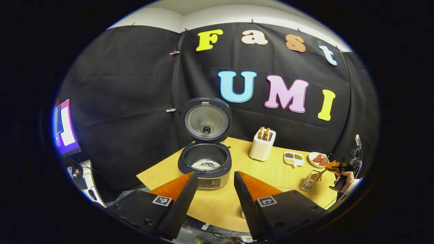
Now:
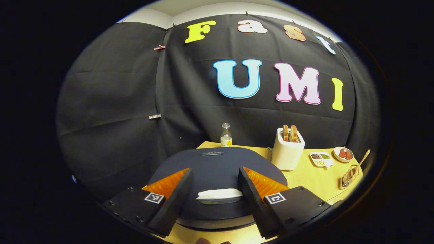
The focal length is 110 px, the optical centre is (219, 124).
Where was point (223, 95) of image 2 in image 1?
[224, 98]
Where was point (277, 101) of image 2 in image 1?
[265, 107]
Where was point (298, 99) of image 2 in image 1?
[283, 107]
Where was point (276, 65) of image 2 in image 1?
[268, 77]
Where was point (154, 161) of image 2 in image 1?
[167, 145]
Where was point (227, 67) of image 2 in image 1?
[228, 77]
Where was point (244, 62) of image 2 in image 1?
[242, 73]
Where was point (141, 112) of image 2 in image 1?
[160, 107]
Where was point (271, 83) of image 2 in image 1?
[262, 92]
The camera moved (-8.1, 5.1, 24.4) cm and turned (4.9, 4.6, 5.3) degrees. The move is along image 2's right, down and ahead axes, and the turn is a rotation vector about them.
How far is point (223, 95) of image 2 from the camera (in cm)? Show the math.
Match in image 1: (224, 98)
Lens distortion: too large to triangulate
Depth ~ 70.9 cm
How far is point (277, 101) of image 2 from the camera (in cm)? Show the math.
Match in image 1: (265, 107)
Lens distortion: too large to triangulate
Depth ~ 61.7 cm
